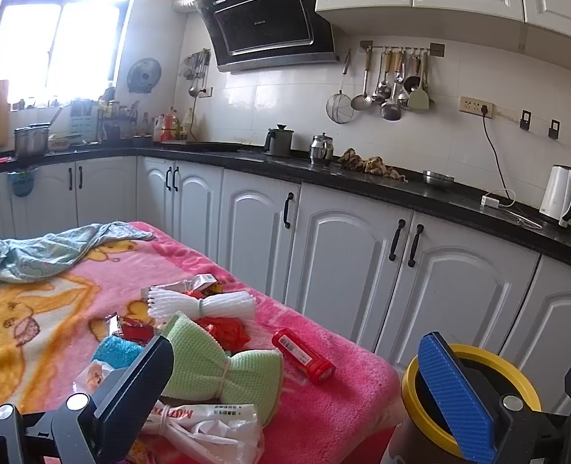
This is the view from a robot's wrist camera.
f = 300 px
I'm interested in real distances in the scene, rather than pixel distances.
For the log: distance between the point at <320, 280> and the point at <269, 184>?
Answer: Roughly 39.5 cm.
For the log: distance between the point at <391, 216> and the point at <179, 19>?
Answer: Roughly 253.2 cm.
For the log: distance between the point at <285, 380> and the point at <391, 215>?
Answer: Roughly 64.5 cm.
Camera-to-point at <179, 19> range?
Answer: Roughly 205.5 cm.
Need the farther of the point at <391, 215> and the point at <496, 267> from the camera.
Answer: The point at <391, 215>.
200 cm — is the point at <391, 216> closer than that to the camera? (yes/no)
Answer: Yes.
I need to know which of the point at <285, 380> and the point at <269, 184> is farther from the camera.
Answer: The point at <269, 184>.
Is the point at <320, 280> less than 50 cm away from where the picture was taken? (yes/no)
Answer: No.
